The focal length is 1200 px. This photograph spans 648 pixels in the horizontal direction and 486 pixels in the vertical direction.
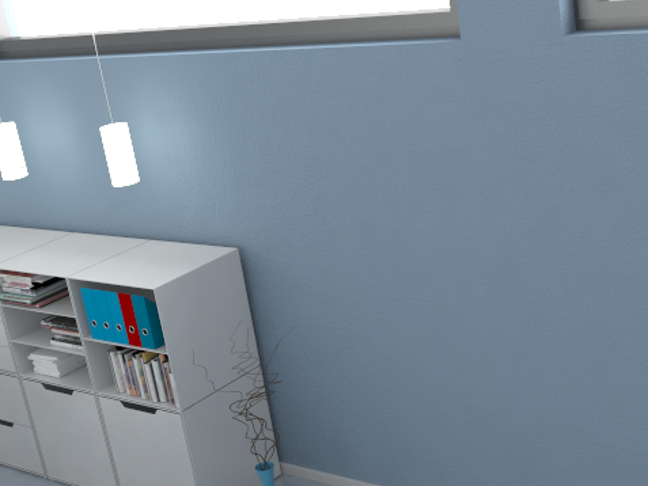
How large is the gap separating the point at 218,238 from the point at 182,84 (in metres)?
0.70

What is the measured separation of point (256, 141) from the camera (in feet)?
16.8

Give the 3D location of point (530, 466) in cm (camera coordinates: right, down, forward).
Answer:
(82, 89, 475)

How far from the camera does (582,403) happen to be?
14.8 ft

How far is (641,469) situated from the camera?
4421 millimetres

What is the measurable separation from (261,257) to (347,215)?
571mm

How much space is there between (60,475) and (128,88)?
1.96 meters

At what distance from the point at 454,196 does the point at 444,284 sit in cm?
38

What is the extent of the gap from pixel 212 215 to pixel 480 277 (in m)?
1.40

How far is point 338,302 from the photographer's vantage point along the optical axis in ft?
16.8

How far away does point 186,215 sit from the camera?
5.56 meters

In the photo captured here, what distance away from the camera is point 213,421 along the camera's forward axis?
531 cm

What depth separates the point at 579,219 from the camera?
4.26m

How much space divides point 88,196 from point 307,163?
147cm

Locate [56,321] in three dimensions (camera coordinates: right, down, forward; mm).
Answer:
(-1241, 362, 5571)

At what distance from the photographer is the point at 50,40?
5891 millimetres

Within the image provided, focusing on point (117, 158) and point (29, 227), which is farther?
point (29, 227)

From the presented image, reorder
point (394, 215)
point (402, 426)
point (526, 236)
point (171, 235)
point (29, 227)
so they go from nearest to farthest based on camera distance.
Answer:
1. point (526, 236)
2. point (394, 215)
3. point (402, 426)
4. point (171, 235)
5. point (29, 227)

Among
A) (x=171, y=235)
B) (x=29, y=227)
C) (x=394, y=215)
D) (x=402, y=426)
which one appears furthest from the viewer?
(x=29, y=227)

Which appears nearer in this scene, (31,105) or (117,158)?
(117,158)

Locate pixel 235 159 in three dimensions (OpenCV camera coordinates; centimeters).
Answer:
(-38, -36, 524)

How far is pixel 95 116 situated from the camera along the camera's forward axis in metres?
5.73

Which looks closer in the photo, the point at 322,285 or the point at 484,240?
the point at 484,240
